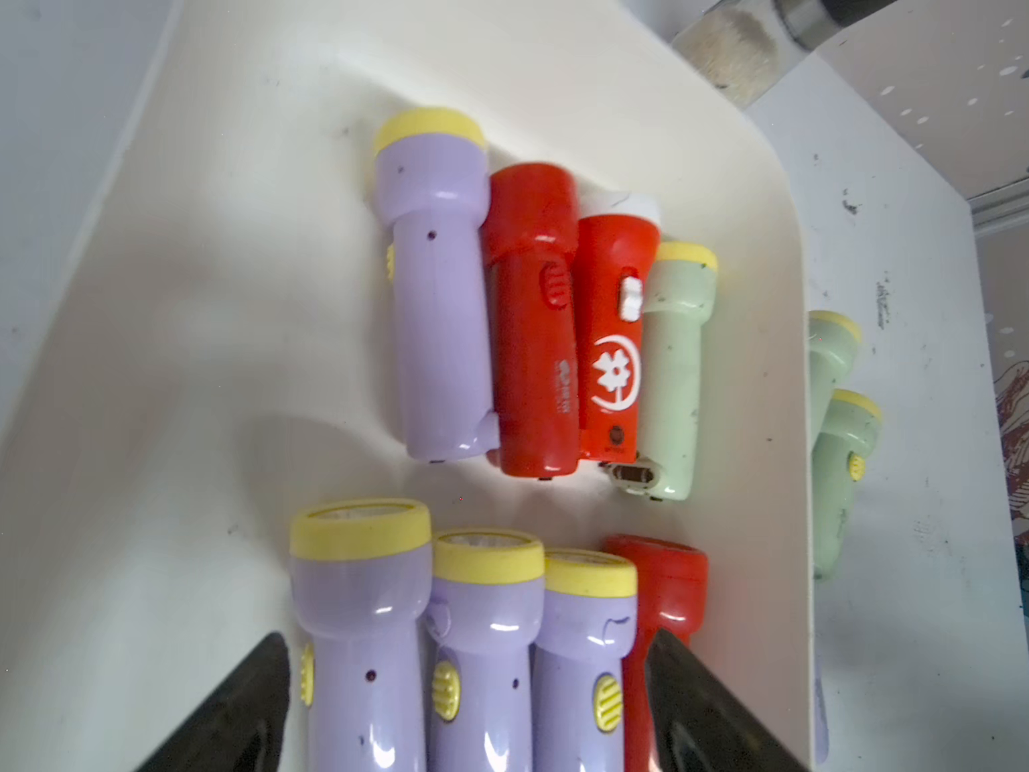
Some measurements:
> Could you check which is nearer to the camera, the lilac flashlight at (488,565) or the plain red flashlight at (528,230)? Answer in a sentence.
The lilac flashlight is the nearer one.
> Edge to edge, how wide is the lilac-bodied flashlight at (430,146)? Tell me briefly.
Somewhere near 1.3 inches.
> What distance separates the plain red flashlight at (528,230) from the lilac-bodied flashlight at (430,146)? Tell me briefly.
Approximately 1.9 inches.
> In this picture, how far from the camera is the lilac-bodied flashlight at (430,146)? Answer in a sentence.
Its depth is about 6.4 inches.
